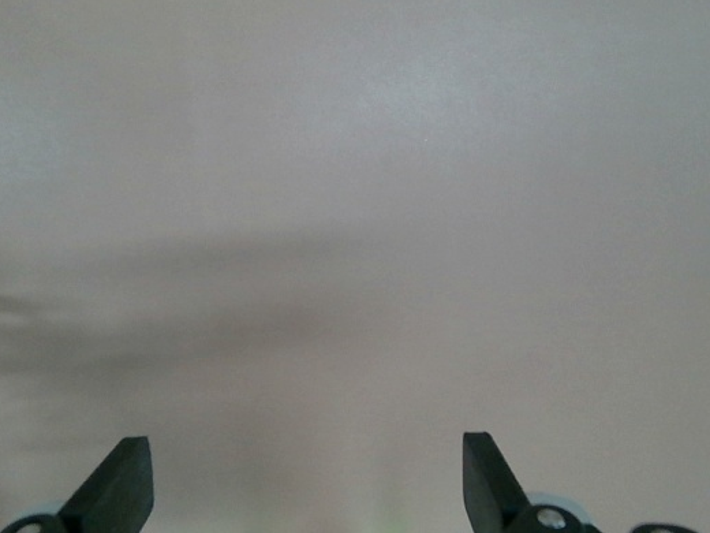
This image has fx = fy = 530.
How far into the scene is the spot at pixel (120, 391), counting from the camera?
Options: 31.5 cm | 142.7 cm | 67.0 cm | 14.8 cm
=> 67.0 cm
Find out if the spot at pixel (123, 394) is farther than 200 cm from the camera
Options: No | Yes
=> No
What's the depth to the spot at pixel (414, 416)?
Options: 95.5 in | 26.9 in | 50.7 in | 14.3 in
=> 26.9 in
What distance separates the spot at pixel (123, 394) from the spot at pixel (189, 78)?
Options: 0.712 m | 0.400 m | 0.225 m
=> 0.400 m
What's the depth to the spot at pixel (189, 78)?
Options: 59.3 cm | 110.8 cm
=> 59.3 cm
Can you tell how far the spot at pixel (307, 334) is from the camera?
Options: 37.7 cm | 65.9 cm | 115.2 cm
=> 65.9 cm
